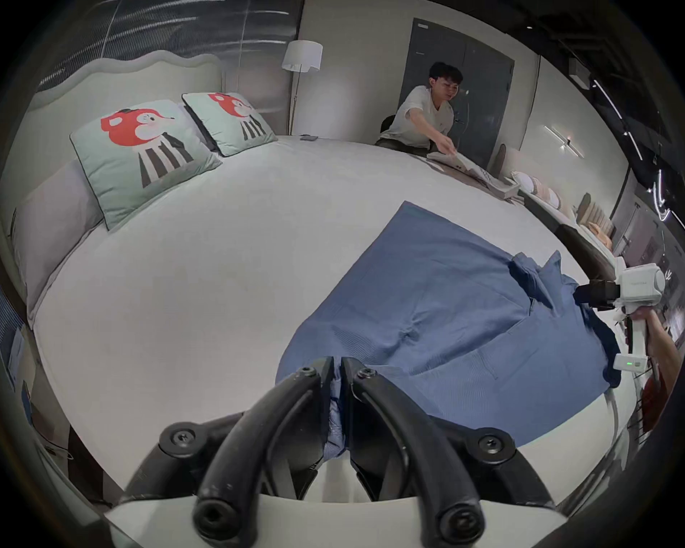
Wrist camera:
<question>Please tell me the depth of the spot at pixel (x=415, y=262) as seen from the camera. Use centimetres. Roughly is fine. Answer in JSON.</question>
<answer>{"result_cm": 27}</answer>
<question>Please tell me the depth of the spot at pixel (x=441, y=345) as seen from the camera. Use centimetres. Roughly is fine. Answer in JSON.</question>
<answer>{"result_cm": 18}</answer>
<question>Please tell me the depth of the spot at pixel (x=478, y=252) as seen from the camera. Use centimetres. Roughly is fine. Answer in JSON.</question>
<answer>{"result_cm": 31}</answer>
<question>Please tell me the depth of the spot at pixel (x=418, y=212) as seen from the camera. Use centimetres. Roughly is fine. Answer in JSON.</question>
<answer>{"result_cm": 39}</answer>
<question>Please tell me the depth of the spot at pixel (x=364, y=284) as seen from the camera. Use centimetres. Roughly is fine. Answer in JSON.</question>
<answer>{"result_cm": 23}</answer>
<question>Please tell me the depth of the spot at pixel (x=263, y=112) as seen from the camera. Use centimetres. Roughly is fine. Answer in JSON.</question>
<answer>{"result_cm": 155}</answer>
